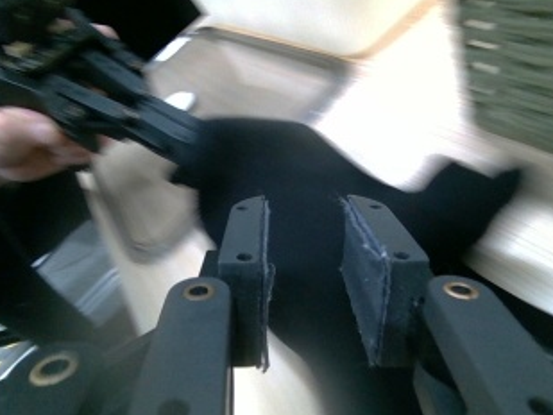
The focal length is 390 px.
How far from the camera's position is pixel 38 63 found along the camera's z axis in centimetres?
20.4

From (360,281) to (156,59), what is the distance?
1.573 feet

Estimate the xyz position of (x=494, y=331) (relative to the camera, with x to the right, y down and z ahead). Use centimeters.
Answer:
(3.3, 1.9, 5.9)

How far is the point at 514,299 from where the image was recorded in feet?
0.443

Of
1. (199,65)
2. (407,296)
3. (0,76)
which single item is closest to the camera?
(407,296)

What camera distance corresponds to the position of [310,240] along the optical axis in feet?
0.607

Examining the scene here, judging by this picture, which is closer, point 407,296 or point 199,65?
point 407,296

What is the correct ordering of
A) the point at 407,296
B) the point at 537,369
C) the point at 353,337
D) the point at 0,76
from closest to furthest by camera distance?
the point at 537,369
the point at 407,296
the point at 353,337
the point at 0,76

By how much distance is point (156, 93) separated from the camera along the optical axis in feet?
1.378

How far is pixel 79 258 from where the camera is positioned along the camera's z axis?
1.596m

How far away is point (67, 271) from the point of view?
1581 mm

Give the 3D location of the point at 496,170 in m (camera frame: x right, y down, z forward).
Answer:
(0.098, -0.016, 0.173)

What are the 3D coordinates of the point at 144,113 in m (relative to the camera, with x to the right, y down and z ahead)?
(-0.070, -0.050, 0.205)

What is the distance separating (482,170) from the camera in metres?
0.176

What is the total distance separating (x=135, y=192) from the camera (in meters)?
0.311

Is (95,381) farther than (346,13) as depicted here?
No

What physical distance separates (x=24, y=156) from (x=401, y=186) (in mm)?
228

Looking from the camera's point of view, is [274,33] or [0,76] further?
[274,33]

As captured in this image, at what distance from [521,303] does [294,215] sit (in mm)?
101

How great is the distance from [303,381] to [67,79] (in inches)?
7.96

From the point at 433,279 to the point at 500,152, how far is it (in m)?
0.133

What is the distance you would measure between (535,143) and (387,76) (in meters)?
0.107

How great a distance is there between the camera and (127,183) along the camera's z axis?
0.325 meters
